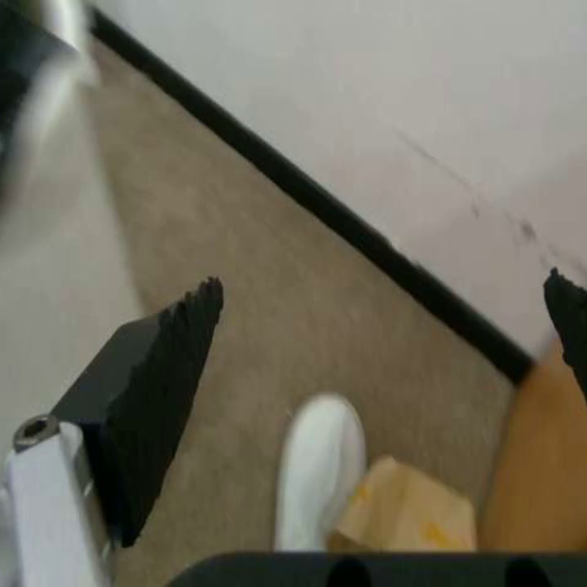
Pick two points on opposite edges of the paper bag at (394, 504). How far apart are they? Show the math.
Real size ≈ 15.0 cm
Opposite edges: (348, 504), (470, 504)
Apparent size = 470 - 348 = 122 px
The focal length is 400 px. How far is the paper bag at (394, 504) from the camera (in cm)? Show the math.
Distance from the camera = focal length · real size / apparent size = 400 · 15.0 / 122 = 49.2 cm
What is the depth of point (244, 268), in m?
0.686
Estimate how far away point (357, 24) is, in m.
0.586
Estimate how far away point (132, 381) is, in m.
0.077
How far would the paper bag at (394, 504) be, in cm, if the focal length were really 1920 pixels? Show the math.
Distance from the camera = focal length · real size / apparent size = 1920 · 15.0 / 122 = 236.1 cm
